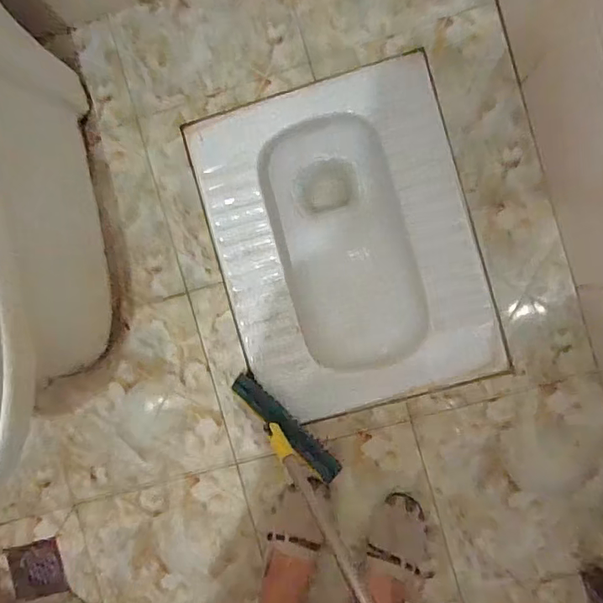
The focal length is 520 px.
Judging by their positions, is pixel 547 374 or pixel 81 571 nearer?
pixel 547 374

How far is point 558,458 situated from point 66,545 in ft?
2.77

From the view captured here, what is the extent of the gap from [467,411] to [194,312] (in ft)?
1.56

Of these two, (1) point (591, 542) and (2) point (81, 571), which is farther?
(2) point (81, 571)

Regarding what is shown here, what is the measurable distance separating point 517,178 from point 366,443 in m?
0.48

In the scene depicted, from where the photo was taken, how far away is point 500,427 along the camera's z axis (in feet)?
2.75

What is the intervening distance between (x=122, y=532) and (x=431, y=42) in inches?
37.65

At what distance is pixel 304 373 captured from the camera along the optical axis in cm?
86.2

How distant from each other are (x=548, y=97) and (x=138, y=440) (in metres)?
0.83

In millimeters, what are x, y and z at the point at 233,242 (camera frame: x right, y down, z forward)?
(-114, -99, 872)

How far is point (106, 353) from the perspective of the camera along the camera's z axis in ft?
2.89

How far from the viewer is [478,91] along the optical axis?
0.81 metres

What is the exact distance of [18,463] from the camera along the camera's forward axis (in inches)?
35.03

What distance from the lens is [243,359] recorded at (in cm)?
86.7

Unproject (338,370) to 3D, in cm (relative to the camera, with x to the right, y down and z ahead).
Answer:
(6.2, 11.4, 86.2)

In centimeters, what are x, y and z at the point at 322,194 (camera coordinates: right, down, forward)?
(4.1, -20.6, 100.5)

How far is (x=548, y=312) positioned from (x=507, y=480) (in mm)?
277

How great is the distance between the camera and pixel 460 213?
826mm

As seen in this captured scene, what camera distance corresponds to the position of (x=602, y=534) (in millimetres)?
820

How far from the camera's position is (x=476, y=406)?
84.2 centimetres
